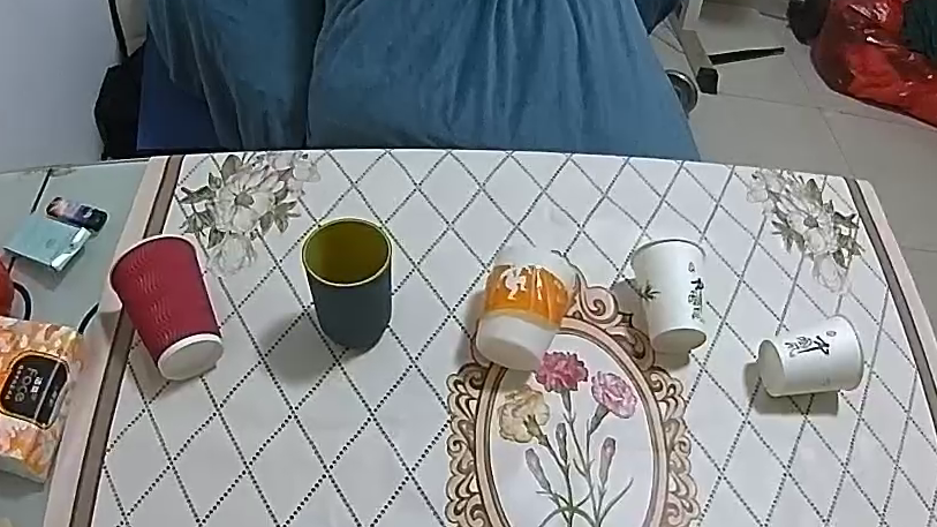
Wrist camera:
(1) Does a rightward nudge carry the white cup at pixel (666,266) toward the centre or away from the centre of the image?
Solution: away from the centre
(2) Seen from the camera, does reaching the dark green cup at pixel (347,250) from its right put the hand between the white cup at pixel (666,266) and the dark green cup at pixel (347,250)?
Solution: yes
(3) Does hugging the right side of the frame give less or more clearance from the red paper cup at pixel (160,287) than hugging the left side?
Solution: more
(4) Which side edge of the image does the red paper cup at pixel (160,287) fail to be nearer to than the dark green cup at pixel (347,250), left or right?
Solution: right
